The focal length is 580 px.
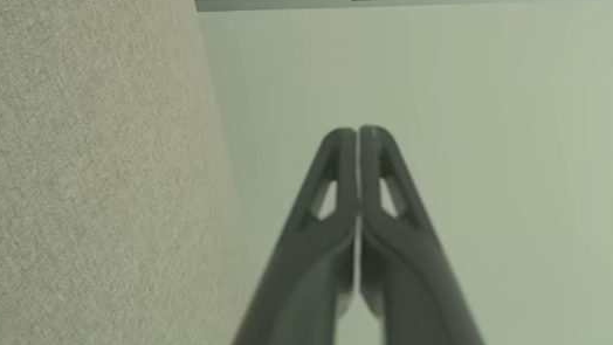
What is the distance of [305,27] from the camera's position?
0.80 metres

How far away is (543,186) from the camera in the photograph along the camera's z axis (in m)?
0.94

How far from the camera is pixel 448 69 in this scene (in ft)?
2.67

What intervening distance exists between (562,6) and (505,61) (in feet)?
0.35

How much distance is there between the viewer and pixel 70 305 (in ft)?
0.86

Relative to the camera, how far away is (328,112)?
87.7 centimetres

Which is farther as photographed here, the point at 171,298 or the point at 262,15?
the point at 262,15

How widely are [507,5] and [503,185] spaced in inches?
12.59

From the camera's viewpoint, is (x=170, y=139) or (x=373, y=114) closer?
(x=170, y=139)

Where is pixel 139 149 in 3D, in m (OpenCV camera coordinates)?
(-0.092, -0.014, 0.325)

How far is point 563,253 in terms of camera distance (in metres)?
1.02

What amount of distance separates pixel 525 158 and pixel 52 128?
807 millimetres

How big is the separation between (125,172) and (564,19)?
674 mm

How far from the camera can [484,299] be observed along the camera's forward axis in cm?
110.5

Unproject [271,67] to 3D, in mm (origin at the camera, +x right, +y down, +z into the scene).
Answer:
(-48, -160, 840)

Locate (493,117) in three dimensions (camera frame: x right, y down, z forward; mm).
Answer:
(293, -87, 860)

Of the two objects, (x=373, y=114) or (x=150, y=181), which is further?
(x=373, y=114)

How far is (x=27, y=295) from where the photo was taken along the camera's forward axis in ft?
0.77

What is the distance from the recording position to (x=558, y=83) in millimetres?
816

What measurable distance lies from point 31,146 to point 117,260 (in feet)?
0.30

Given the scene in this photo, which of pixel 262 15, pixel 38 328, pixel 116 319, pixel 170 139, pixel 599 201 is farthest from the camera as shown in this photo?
pixel 599 201

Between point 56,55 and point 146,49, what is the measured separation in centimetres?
9.0

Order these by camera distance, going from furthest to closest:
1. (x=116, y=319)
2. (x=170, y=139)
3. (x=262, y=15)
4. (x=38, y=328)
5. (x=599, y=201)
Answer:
(x=599, y=201)
(x=262, y=15)
(x=170, y=139)
(x=116, y=319)
(x=38, y=328)
